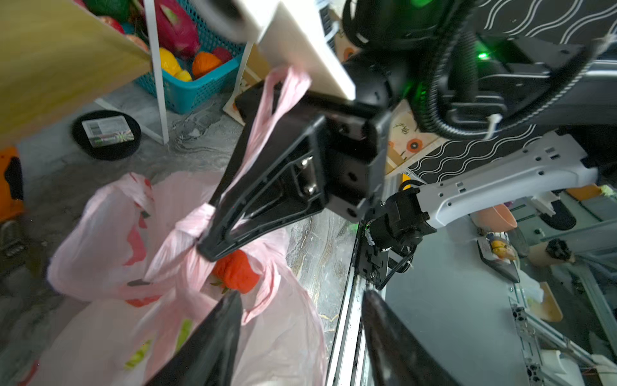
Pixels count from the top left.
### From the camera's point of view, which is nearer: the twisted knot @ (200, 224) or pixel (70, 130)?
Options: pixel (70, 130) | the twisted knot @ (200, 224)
the twisted knot @ (200, 224)

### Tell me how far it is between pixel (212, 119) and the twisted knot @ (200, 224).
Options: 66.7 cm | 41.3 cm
41.3 cm

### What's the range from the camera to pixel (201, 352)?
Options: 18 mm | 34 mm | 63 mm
63 mm

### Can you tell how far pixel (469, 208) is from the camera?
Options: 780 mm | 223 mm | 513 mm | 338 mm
338 mm

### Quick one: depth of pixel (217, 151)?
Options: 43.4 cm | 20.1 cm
43.4 cm

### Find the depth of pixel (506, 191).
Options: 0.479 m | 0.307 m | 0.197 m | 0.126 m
0.307 m

